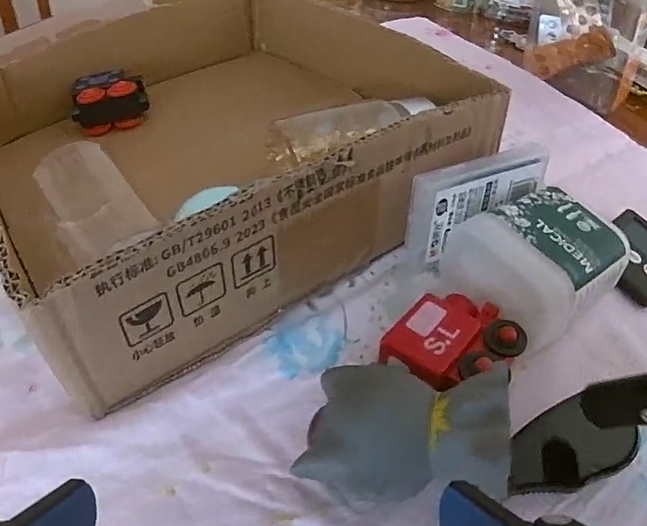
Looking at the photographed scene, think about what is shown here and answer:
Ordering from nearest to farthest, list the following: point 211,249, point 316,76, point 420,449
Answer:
point 420,449 < point 211,249 < point 316,76

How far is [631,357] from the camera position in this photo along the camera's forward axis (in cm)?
24.9

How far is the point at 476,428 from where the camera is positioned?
16.8 cm

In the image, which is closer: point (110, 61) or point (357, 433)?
point (357, 433)

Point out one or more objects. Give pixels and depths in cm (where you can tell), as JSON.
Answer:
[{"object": "clear bottle", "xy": [342, 130]}, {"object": "black-and-orange toy", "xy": [112, 103], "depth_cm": 33.3}, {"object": "open cardboard box", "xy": [200, 294], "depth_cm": 20.7}, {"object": "red toy train", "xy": [455, 339], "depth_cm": 21.6}, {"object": "clear cup", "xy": [84, 200]}]

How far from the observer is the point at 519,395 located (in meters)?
0.23

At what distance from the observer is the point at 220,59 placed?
42.7 cm

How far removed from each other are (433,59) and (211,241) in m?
0.19

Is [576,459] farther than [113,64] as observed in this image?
No

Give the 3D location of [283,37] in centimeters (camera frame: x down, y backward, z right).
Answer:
(-17.7, -41.1, -2.8)

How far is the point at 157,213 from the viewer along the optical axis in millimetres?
289

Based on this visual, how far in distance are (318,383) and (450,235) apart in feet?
0.30

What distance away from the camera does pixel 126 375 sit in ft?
0.67

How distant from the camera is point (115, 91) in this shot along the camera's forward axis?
33.1 centimetres

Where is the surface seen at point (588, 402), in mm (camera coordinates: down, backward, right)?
(48, -188, 101)

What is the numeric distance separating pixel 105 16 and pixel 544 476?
2.022ft

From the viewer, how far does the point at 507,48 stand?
0.52 meters

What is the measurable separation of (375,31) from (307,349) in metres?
0.21
